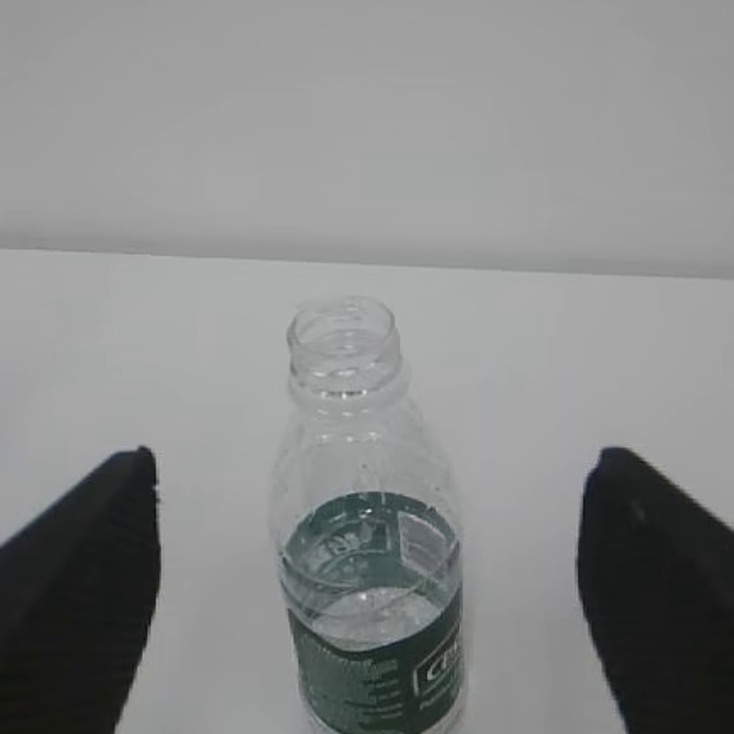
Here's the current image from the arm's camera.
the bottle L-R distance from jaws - 0.3 cm right.
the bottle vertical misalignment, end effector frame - 8.1 cm down.
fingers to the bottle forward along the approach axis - 9.0 cm.
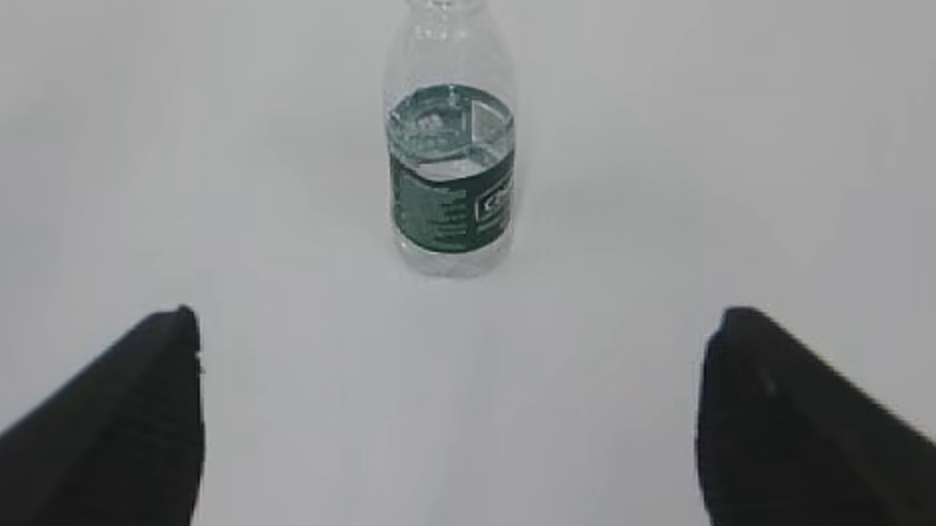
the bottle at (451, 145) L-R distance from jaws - 0.7 cm right.
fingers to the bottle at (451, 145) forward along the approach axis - 27.3 cm.
